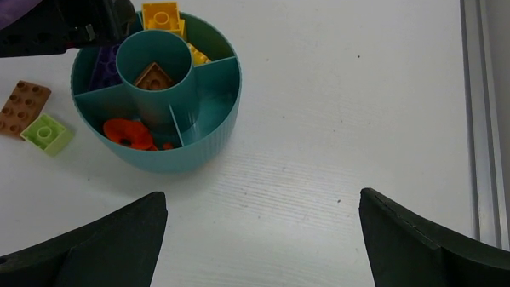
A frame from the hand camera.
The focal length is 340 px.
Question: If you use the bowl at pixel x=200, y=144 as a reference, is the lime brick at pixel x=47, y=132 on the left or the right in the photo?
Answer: left

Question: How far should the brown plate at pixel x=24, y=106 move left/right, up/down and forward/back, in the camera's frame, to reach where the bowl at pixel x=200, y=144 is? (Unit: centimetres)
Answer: right by 20.3 cm; down by 4.2 cm; back by 5.8 cm

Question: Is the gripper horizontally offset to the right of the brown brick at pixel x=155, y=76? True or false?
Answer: true

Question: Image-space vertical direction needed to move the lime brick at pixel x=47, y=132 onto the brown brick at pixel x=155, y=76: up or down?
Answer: up

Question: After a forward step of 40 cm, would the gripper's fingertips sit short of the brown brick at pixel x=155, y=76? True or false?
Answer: false

